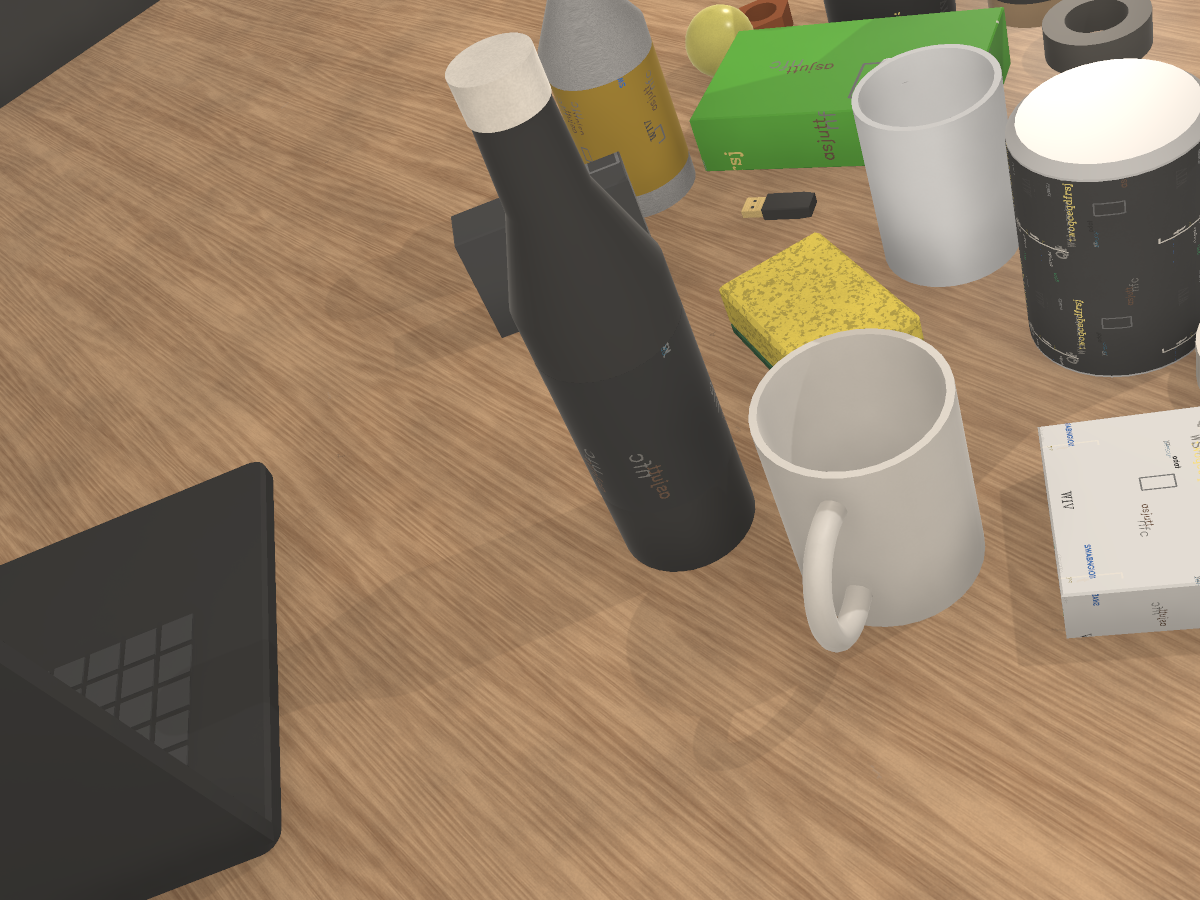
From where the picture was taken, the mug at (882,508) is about 44.1 cm away.
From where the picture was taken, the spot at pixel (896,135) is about 55.3 cm away.
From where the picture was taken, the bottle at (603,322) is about 44.6 cm away.
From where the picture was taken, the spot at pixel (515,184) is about 42.2 cm away.
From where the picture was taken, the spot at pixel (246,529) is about 63.6 cm away.
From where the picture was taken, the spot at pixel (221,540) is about 63.7 cm away.
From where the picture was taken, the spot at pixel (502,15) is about 96.3 cm away.
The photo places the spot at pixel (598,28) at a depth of 65.3 cm.
